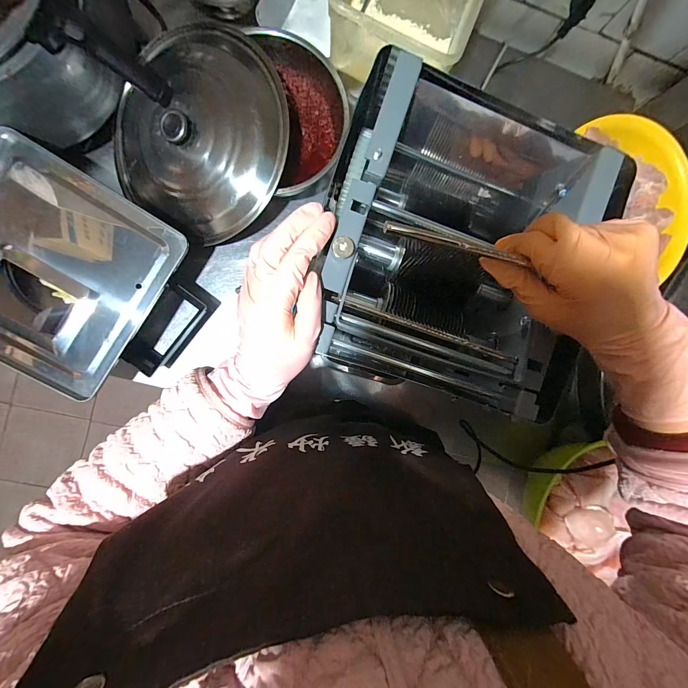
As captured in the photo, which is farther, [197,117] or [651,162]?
[651,162]

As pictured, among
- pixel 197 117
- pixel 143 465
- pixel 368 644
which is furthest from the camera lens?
pixel 197 117

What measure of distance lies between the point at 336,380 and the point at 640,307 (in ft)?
1.455

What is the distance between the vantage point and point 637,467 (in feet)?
0.871

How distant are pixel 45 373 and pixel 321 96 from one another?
0.615m

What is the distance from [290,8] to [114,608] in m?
0.840

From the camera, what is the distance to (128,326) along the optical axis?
460 mm

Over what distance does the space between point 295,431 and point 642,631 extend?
9.38 inches

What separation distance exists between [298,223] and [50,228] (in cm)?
167.0

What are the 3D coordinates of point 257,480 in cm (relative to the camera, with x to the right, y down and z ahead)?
(-5.8, 9.1, 20.8)

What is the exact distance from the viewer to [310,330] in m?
0.255

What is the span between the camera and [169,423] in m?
0.263

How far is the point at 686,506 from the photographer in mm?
242

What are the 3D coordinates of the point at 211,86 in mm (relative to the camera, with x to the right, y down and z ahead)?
(-194, -376, 454)

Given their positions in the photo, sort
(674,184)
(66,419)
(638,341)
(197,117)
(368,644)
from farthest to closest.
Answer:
(66,419), (674,184), (197,117), (638,341), (368,644)

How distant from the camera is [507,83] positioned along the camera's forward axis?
0.646 meters

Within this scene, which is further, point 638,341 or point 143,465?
point 143,465

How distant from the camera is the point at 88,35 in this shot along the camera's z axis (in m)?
0.380

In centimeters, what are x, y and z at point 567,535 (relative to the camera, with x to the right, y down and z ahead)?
(39.6, 34.0, 55.3)

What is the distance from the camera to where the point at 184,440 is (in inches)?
10.30

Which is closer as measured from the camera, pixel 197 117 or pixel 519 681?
pixel 519 681

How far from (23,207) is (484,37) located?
164.7 centimetres

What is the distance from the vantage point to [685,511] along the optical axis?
9.52 inches
